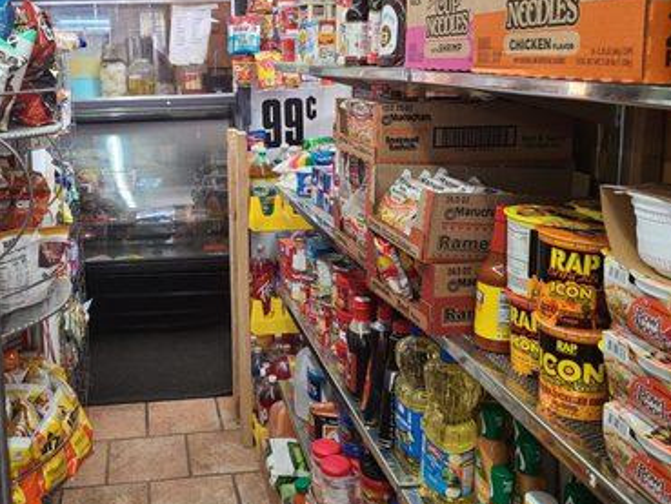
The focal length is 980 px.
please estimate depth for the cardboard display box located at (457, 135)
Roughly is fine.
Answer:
roughly 68in
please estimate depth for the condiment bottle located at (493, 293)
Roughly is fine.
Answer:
roughly 56in
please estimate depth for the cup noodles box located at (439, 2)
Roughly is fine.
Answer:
roughly 59in
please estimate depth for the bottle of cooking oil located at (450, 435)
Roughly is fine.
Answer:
roughly 60in
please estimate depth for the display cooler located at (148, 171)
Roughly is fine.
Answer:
roughly 158in
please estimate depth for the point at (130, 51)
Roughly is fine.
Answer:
roughly 151in
